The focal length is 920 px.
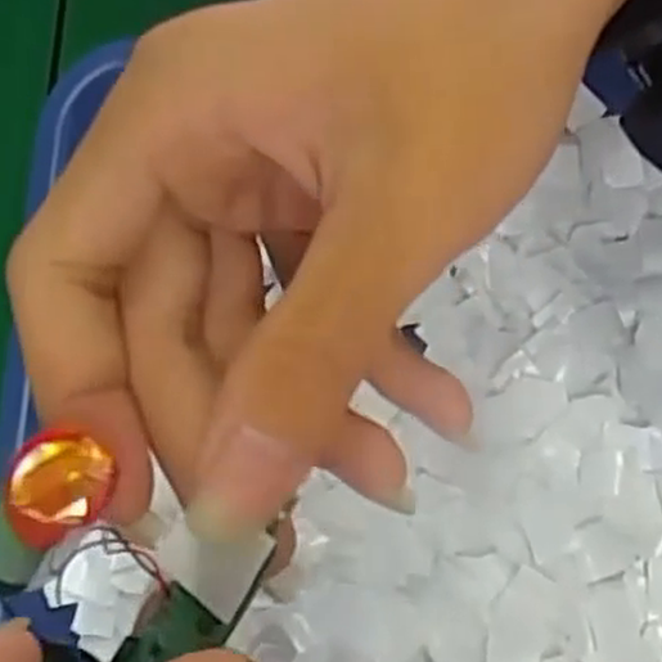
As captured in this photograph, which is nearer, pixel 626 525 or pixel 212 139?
pixel 212 139

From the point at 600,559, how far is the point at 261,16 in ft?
0.68

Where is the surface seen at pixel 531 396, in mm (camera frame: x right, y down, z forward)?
(66, 20, 303)

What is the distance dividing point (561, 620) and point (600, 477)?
4.5 centimetres

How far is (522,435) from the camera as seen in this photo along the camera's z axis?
0.30 metres

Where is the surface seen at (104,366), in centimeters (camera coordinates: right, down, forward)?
(-3.9, 0.6, 16.2)

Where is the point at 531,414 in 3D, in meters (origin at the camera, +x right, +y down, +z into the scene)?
(0.066, 0.026, 0.301)

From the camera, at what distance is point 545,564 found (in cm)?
28.4

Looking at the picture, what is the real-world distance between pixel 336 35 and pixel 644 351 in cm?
19.6

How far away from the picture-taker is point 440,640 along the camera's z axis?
28.1 centimetres

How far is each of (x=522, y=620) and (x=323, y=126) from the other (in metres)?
0.18

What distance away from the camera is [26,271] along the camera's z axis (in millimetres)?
159

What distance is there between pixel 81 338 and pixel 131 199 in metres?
0.03

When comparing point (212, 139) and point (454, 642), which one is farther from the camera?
point (454, 642)

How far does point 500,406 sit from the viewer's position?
11.90 inches

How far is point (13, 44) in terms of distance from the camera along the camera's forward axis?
468mm

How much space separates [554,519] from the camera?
289mm

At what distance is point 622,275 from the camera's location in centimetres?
31.6

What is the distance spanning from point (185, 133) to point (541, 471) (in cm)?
18.8

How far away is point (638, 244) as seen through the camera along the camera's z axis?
1.053 ft
